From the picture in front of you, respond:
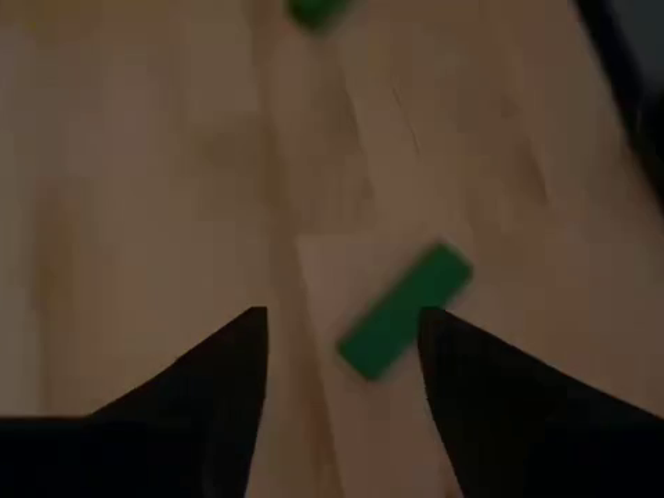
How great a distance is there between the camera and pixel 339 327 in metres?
0.229

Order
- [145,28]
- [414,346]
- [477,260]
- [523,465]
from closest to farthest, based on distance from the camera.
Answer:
[523,465] → [414,346] → [477,260] → [145,28]

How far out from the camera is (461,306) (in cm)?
23.4

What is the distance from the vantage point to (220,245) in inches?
9.46

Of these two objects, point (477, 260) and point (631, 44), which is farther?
point (631, 44)

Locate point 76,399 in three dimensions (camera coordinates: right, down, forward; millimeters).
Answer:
(-127, 75, 214)

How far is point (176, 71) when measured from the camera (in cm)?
27.3

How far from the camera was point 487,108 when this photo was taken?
0.883 ft

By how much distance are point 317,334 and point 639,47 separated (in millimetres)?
262

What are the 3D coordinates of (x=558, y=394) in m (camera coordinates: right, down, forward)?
(0.033, 0.021, 0.066)

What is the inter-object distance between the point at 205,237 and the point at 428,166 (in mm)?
131

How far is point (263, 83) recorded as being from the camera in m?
0.271

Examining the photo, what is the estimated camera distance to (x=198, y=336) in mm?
225

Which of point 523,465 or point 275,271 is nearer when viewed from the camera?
point 523,465

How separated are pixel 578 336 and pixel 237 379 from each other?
0.212 m

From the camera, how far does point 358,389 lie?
0.723 ft

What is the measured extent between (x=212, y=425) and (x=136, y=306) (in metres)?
0.188
